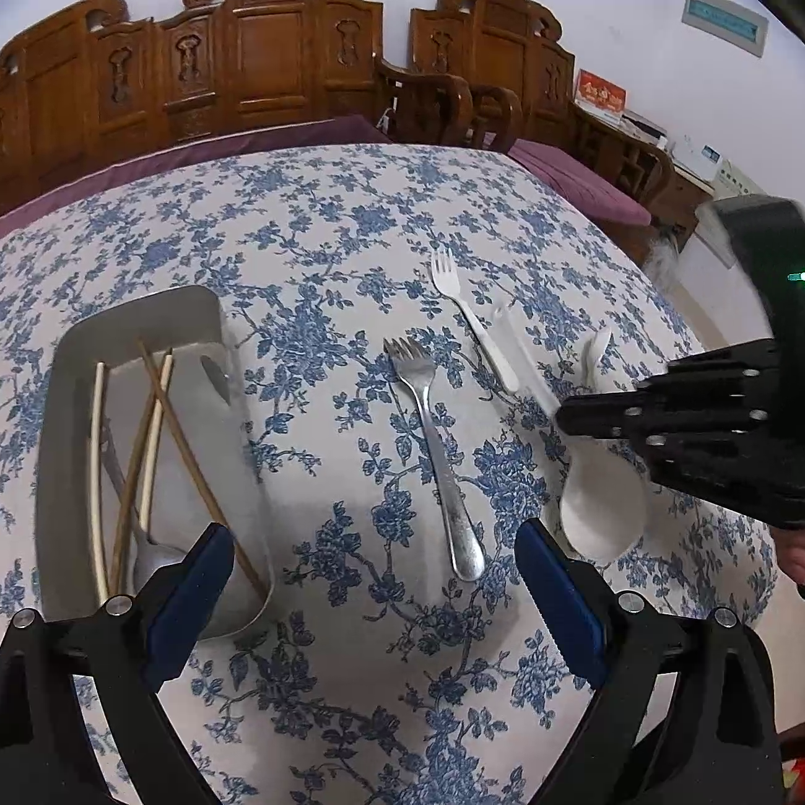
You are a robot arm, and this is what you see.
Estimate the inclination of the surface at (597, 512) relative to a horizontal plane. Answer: 57 deg
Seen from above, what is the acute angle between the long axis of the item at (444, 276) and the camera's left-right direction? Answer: 77 deg
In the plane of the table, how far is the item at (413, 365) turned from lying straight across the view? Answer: 74 deg
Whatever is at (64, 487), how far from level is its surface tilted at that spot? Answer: 90 deg
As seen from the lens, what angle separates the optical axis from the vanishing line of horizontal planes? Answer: 55 deg
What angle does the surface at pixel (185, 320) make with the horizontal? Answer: 89 deg
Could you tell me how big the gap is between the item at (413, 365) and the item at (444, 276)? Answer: 0.044 m
